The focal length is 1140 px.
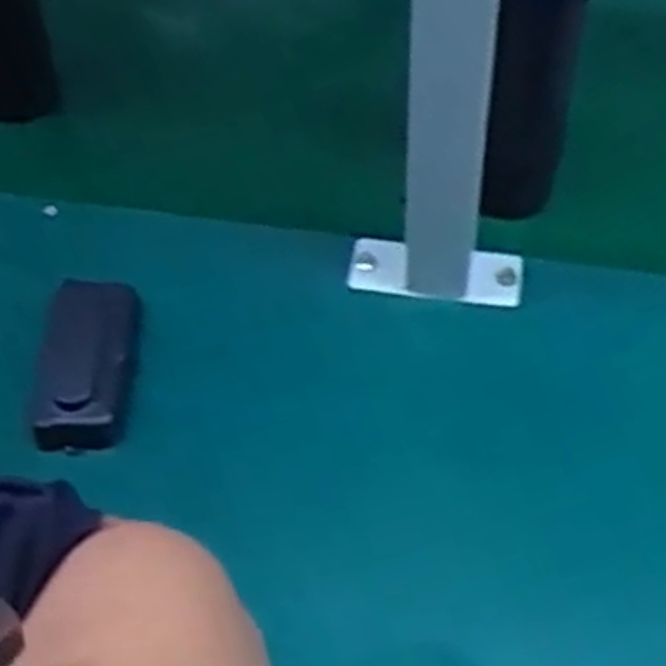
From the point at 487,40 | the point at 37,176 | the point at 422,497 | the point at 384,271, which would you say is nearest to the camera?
the point at 487,40

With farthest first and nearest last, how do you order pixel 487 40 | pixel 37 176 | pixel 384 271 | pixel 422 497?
pixel 37 176, pixel 384 271, pixel 422 497, pixel 487 40

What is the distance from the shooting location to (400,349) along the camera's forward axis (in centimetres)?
64.9

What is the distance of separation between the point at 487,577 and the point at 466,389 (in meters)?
0.11

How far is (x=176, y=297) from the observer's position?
68.0 cm

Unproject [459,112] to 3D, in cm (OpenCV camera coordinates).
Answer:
(6.5, -11.4, 59.2)

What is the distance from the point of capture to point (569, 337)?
0.64 m

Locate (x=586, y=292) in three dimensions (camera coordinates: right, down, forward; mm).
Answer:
(143, -23, 651)

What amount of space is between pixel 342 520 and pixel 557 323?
0.17 m

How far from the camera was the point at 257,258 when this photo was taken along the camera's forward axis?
27.43 inches

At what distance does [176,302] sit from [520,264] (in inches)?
8.06

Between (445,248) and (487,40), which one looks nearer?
(487,40)

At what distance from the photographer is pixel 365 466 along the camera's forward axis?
61.8cm

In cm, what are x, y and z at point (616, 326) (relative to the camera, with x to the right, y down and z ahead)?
(15.6, -0.3, 63.3)

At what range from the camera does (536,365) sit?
636mm

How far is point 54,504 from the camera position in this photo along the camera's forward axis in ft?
1.14

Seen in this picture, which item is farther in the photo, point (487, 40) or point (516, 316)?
point (516, 316)

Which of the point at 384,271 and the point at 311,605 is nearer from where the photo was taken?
the point at 311,605

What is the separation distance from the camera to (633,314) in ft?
2.09

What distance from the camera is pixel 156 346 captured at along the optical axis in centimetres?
66.9

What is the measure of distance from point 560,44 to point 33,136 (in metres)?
0.39

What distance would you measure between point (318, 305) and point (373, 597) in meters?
0.18

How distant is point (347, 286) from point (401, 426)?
0.10 meters
